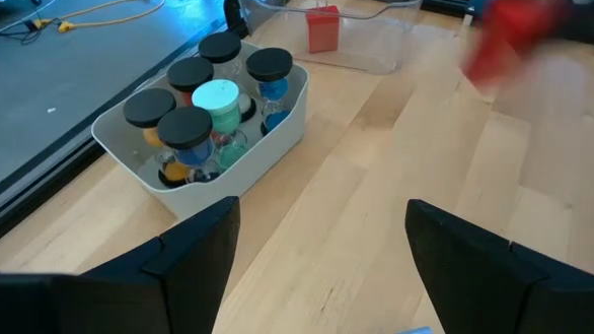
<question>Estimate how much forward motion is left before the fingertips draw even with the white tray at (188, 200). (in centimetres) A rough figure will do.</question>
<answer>15</answer>
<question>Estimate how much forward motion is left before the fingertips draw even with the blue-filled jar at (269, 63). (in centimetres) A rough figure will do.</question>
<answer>24</answer>
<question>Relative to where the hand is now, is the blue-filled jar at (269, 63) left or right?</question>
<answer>left</answer>
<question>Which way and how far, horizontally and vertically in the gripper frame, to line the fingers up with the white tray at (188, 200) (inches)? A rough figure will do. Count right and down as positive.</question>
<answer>-4, 3</answer>
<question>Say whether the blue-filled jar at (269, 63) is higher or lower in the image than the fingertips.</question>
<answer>higher</answer>
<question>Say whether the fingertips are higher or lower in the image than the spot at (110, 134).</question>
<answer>lower</answer>
